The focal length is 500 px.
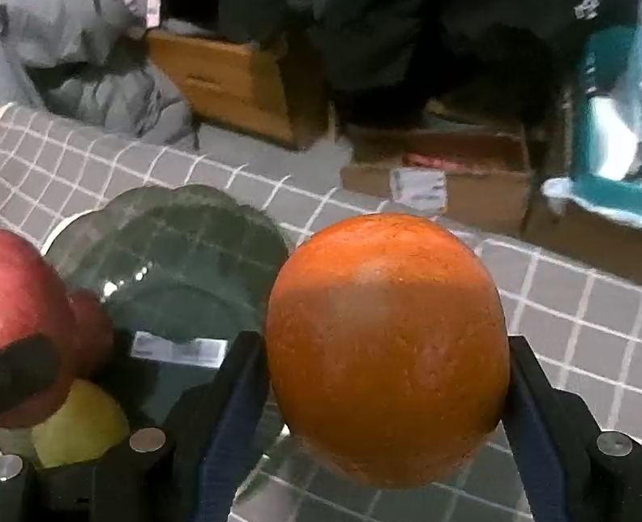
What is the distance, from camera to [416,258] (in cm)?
9.4

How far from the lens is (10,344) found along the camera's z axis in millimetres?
137

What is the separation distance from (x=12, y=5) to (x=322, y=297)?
32.73 inches

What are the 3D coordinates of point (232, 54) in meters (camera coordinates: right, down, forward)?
(-0.158, -0.347, 0.796)

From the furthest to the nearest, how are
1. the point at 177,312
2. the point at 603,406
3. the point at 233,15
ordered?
the point at 233,15 → the point at 177,312 → the point at 603,406

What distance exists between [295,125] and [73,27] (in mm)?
432

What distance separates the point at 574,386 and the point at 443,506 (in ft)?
0.366

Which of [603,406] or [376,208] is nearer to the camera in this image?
[603,406]

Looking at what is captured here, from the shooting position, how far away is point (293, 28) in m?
0.593

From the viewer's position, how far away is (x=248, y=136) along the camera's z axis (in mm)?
970

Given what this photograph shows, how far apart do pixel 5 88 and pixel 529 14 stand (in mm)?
634

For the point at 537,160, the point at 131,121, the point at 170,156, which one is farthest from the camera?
the point at 131,121

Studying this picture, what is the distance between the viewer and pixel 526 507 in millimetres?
243

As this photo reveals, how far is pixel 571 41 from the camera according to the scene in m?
0.466

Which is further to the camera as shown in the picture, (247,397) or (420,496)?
(420,496)

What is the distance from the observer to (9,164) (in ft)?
1.525

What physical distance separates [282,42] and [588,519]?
31.15 inches

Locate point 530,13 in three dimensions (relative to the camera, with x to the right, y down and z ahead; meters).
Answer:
(0.220, -0.265, 0.455)

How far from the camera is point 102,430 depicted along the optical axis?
260 mm

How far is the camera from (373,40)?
488mm

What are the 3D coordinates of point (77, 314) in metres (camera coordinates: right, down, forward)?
(-0.162, 0.038, 0.303)

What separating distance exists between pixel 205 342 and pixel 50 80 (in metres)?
0.677

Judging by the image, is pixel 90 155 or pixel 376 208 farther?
pixel 90 155
